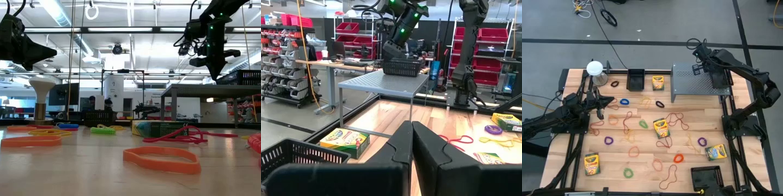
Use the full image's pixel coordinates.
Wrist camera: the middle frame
Q1. up/down in my cam frame to face the crayon box near (x=344, y=143)
A1. Down.

Q2. From the wrist camera, does the crayon box near (x=344, y=143) show up left or right of the gripper?
A2. Left.

Q3. How far must you still advance to be level with the crayon box near (x=344, y=143)? No need to be exact.
A3. 25 centimetres.

